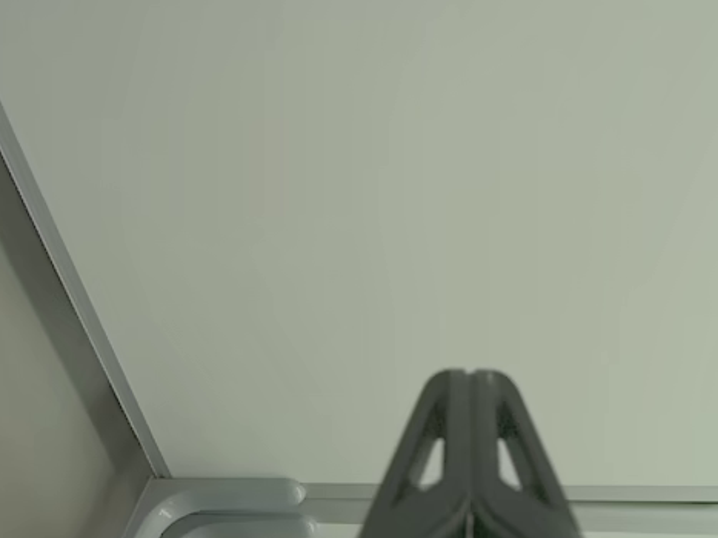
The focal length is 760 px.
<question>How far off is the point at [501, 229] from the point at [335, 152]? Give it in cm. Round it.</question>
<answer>15 cm.</answer>
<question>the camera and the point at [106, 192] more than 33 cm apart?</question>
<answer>Yes.</answer>
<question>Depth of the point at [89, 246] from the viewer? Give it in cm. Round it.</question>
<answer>71 cm.</answer>
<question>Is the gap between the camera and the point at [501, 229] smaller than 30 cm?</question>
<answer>No.</answer>
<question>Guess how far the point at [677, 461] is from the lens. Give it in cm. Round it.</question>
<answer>72 cm.</answer>
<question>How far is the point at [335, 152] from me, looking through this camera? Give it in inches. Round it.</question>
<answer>24 in.</answer>
